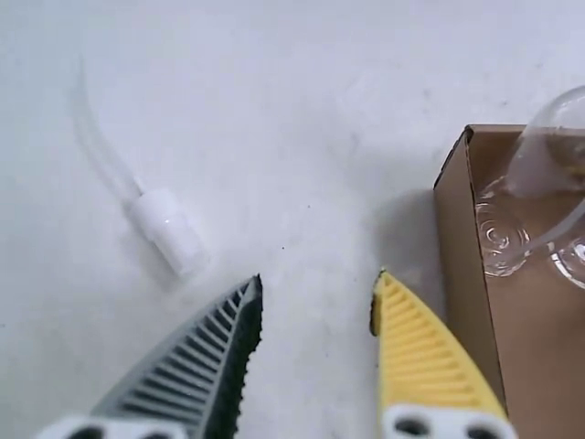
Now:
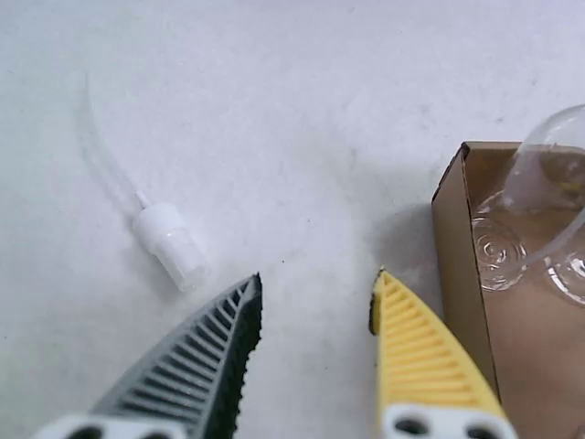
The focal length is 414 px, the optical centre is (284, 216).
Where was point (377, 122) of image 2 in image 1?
[378, 107]
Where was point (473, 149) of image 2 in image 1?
[477, 132]
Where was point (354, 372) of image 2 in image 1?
[355, 359]
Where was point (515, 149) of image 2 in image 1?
[519, 132]
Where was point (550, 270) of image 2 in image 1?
[554, 255]
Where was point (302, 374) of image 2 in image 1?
[302, 361]
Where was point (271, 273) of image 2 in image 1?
[271, 260]
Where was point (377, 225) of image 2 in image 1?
[378, 211]
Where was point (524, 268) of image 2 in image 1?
[527, 253]
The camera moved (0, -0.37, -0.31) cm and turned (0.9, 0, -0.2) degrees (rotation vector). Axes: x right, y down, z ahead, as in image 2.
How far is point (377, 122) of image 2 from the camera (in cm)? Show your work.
In image 1: (378, 107)
Lens distortion: small
Corrected for the turn = (378, 107) rotated by (-0.9, 0, 0.2) degrees = (378, 114)
Disparity in y = 114 − 122 = -8 px, too small to triangulate
Depth by eye ≈ 23.7 cm
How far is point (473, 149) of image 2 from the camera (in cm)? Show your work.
In image 1: (477, 132)
Lens distortion: small
Corrected for the turn = (477, 132) rotated by (-0.9, 0, 0.2) degrees = (477, 139)
Disparity in y = 139 − 149 = -10 px
Pixels from centre = 139 − 216 = -77 px
Depth = (focal length × move down − pixels from centre × move ahead) / disparity = (414 × (-0.37) − (-77) × (-0.31)) / (-10) = (-153.18 − 23.87) / (-10) = -177.05 / (-10) = 17.7 cm
